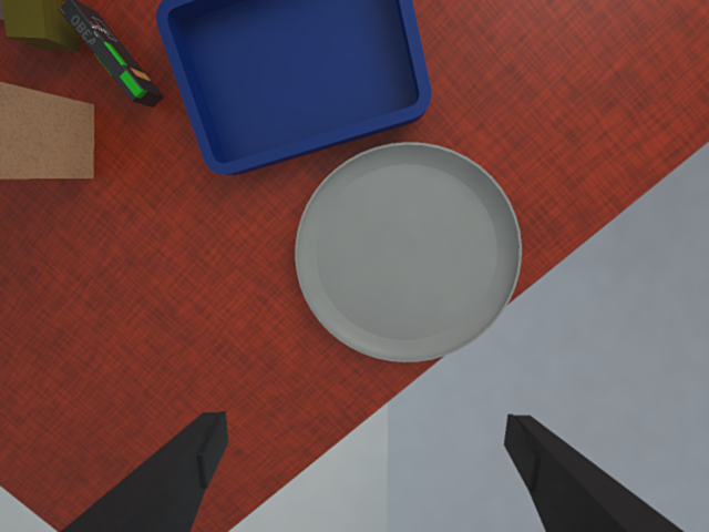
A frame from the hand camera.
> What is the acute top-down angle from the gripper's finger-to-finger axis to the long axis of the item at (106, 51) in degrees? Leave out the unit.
52
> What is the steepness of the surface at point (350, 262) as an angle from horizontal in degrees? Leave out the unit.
0
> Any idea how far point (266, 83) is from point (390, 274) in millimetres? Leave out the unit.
135
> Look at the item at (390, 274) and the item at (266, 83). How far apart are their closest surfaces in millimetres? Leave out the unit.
8
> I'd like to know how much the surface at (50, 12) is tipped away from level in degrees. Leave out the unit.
90
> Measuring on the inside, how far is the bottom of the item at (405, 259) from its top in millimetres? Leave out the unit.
8
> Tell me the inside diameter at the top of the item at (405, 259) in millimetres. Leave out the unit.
133
